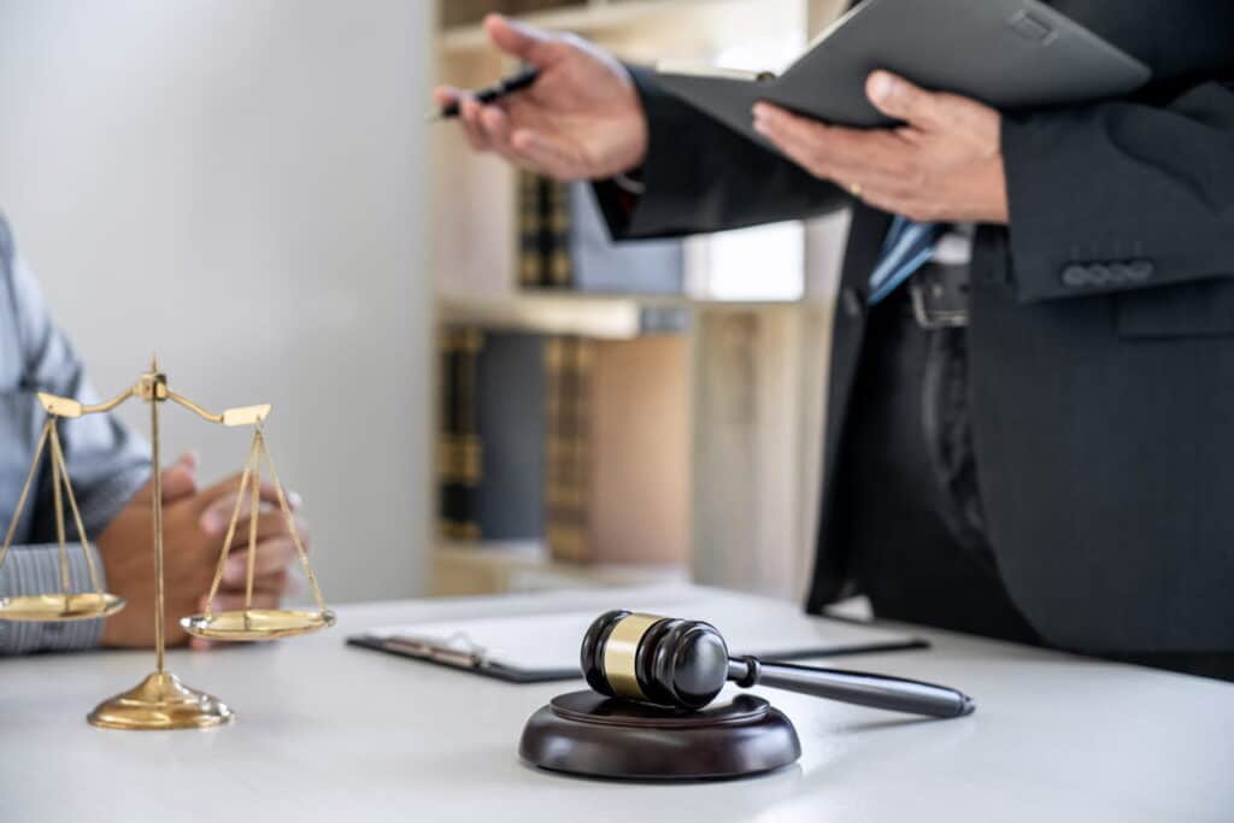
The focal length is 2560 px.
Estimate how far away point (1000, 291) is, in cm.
150.2
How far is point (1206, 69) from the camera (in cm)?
151.1
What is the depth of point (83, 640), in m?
1.393
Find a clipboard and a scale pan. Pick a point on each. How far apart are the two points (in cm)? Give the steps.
Clipboard: at (569, 634), depth ≈ 142.3 cm
Scale pan: at (257, 623), depth ≈ 120.2 cm
Difference in the image plane ≈ 14.5 cm
Depth difference = 142.3 - 120.2 = 22.1 cm
Straight-line distance = √(difference in the image plane² + depth difference²) = √(14.5² + 22.1²) = 26.4 cm
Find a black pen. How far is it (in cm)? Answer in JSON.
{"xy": [493, 92], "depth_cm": 175.0}
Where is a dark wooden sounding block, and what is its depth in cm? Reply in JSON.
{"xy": [657, 738], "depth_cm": 110.3}
